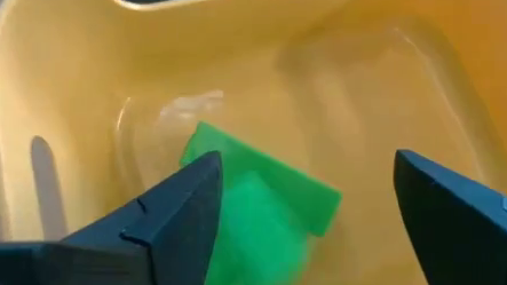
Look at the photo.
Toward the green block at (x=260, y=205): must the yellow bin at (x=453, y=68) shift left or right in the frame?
left
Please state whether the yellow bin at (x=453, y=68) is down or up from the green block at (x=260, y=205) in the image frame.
up
